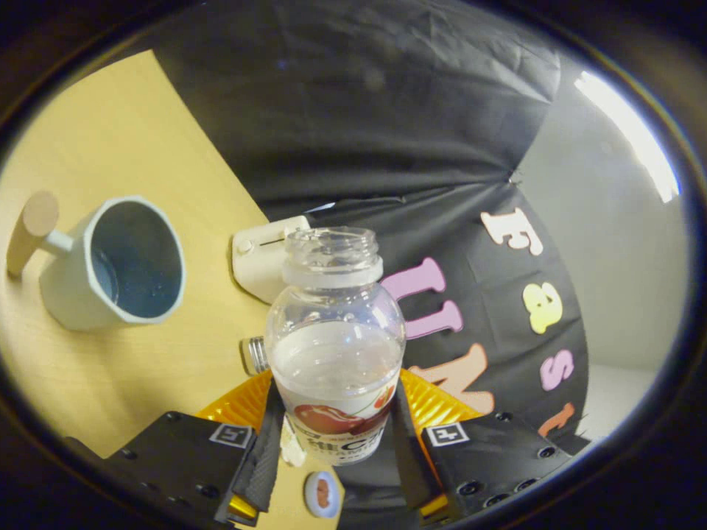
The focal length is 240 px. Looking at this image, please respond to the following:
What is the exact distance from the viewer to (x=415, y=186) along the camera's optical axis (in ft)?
3.847

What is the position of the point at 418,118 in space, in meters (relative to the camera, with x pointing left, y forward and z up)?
(-0.275, 0.794, 0.696)

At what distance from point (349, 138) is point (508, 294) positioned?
3.215ft

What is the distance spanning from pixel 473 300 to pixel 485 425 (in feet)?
2.994

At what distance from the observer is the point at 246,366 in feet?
1.216

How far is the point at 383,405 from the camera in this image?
97 mm

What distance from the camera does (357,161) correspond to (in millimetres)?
970

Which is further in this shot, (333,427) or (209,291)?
(209,291)

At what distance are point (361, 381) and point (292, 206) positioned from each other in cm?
114.9

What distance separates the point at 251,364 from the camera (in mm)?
361

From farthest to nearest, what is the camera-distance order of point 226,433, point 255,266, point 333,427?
point 255,266
point 333,427
point 226,433

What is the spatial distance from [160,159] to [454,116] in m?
1.074

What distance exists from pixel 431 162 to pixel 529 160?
0.821 meters

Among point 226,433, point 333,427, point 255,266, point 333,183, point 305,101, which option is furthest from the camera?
point 333,183

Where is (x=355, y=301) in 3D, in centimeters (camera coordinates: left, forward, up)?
(-0.1, 9.3, -1.6)

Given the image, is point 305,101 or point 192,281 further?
point 305,101

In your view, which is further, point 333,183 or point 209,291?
point 333,183

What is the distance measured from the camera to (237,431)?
0.059 m

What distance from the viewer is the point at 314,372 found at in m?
0.086

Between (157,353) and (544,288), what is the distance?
132.9 cm

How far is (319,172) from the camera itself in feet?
3.204

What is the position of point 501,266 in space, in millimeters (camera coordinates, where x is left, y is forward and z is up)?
(-671, 947, 1)

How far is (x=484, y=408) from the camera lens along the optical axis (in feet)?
2.059
